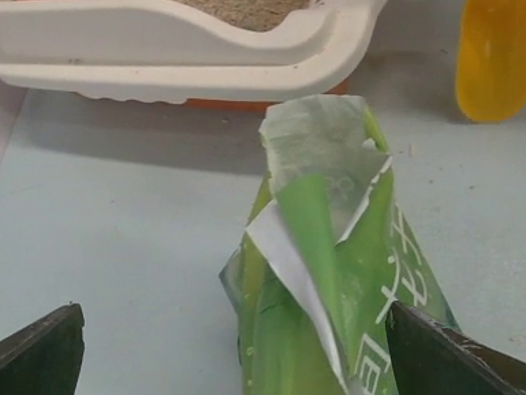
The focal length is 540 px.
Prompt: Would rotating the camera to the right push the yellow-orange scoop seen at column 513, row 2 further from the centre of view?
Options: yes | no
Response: no

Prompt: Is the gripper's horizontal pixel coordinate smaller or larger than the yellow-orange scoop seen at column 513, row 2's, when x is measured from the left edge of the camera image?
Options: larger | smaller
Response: smaller

